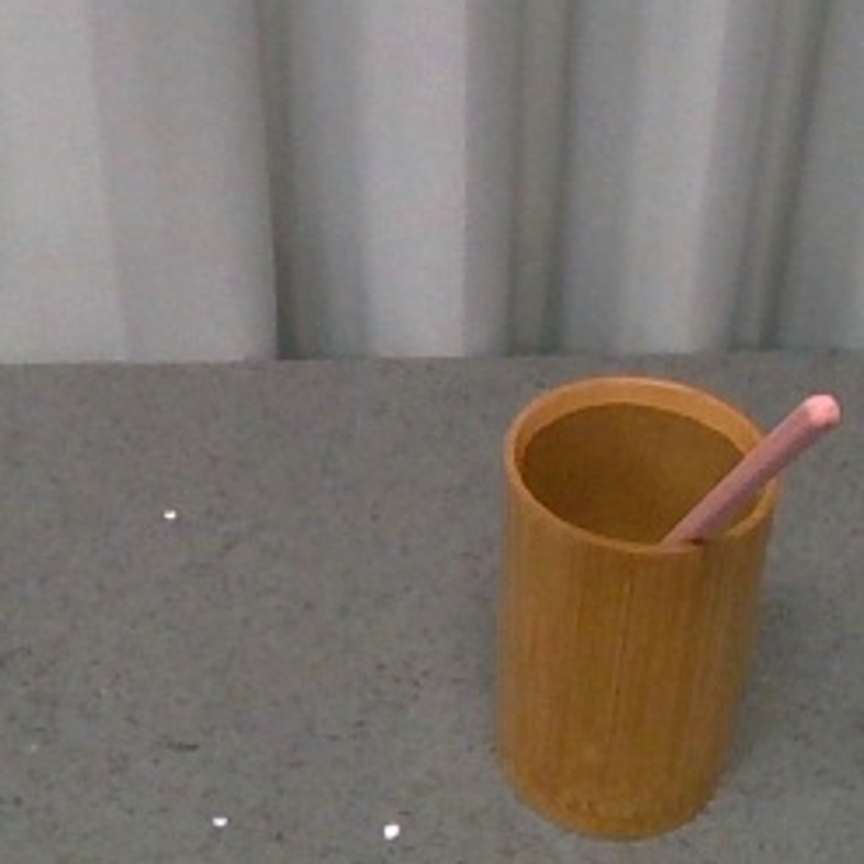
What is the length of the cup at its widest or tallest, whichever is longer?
approximately 0.147 meters
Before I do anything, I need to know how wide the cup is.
approximately 0.076 meters
